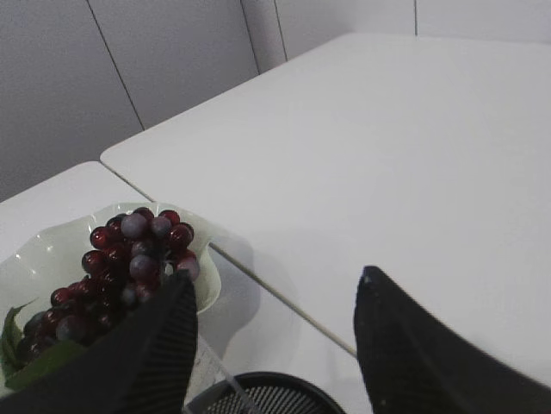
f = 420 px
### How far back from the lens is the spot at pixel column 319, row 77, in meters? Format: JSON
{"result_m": 0.759}

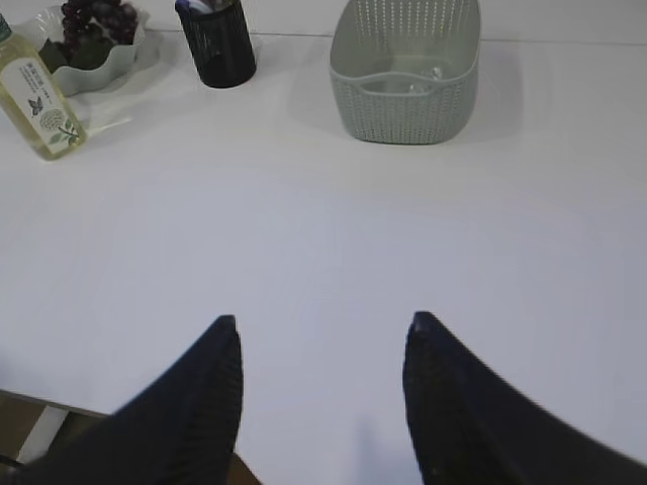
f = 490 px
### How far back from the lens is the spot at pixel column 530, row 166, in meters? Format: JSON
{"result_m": 0.516}

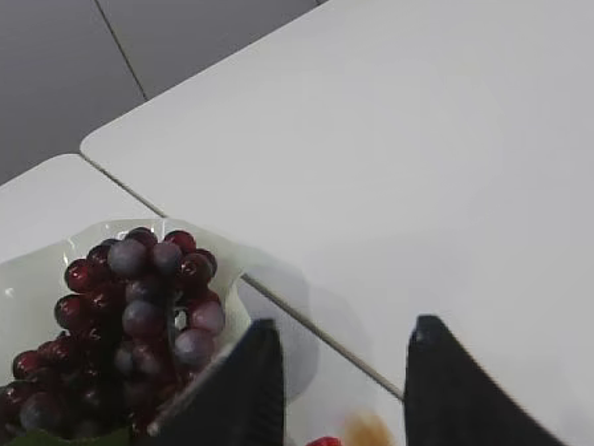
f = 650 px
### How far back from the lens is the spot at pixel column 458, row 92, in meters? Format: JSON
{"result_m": 0.556}

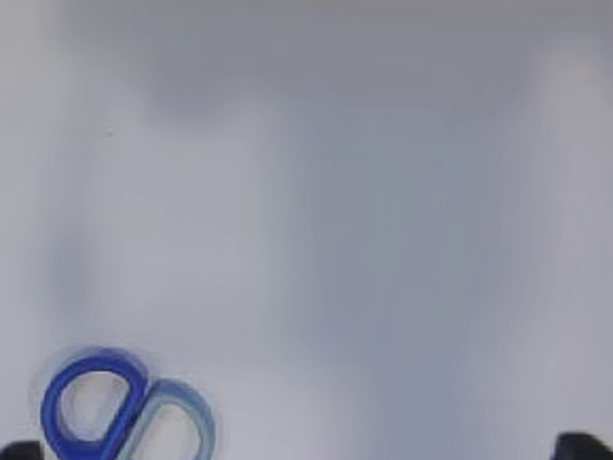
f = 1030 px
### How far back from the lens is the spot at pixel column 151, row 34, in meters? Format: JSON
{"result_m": 0.312}

